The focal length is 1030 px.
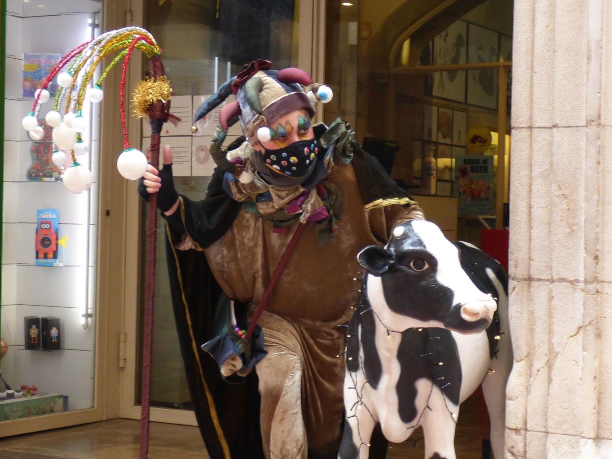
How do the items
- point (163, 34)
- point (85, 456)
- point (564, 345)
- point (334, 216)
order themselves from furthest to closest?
point (163, 34)
point (85, 456)
point (334, 216)
point (564, 345)

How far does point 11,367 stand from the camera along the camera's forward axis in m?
6.80

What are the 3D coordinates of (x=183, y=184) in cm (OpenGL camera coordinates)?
(-84, 31, -708)

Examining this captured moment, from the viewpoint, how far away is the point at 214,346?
13.5 ft

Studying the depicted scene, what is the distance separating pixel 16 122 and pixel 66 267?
41.2 inches

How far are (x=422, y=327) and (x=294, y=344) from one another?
957 mm

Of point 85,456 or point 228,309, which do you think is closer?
point 228,309

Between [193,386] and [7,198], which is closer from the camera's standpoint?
[193,386]

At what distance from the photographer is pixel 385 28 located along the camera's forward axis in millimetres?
7015

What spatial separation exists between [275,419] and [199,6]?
12.6 feet

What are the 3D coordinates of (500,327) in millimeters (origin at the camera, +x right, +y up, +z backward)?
(733, -369, -3882)

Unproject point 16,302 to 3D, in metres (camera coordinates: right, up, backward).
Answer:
(-1.95, -0.49, -6.85)

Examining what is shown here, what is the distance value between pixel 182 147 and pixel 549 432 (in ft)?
13.6

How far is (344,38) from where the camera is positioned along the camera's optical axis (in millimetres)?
6833

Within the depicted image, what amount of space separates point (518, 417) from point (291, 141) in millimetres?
1299

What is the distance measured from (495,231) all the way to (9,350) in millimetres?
3361

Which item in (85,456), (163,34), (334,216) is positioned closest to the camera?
(334,216)

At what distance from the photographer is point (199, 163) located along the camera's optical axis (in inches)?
275

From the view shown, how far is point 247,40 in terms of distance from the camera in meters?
6.93

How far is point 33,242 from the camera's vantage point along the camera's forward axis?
22.7 ft

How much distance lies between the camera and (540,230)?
3.49 meters

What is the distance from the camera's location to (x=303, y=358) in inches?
164

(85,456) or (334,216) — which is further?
(85,456)
